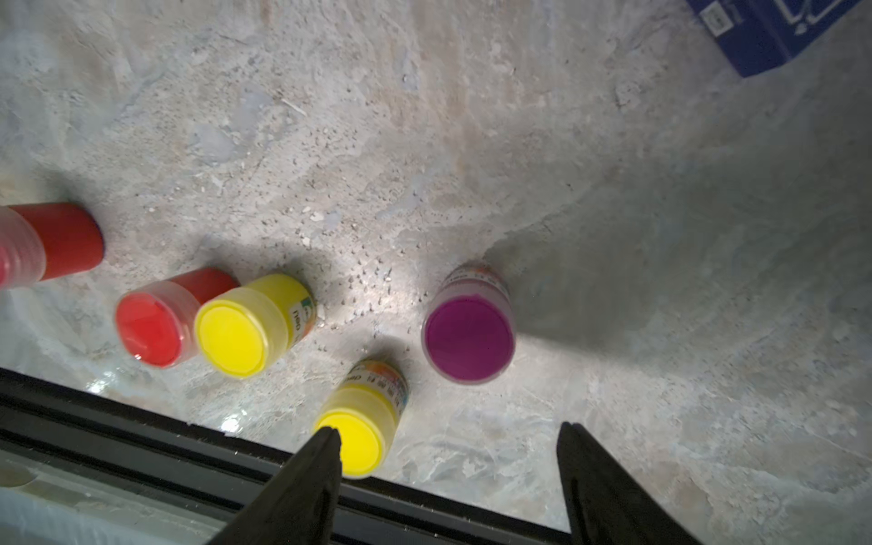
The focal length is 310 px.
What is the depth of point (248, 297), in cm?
12.0
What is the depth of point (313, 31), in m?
0.116
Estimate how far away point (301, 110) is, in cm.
12.4
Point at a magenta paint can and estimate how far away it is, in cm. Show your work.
Position in the image: (468, 332)
Edges: (422, 327), (513, 320)
Apparent size = sqrt((513 - 422)^2 + (327 - 320)^2) = 91 px
Actual size: about 3.1 cm
Distance from the camera = focal length * actual size / apparent size = 310 * 3.1 / 91 = 10.6 cm
